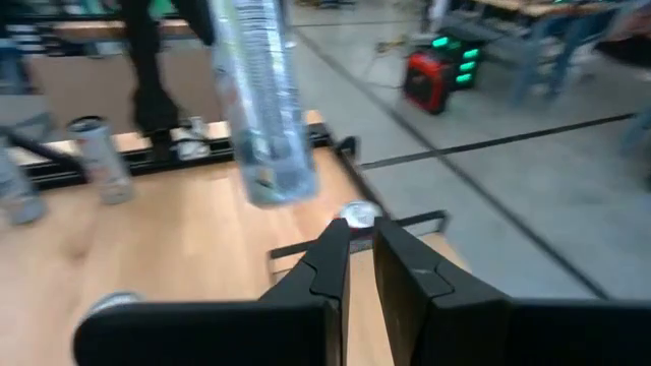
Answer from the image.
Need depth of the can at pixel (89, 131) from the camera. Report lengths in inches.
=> Roughly 20.5 inches.
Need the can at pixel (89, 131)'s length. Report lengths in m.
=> Roughly 0.162 meters.
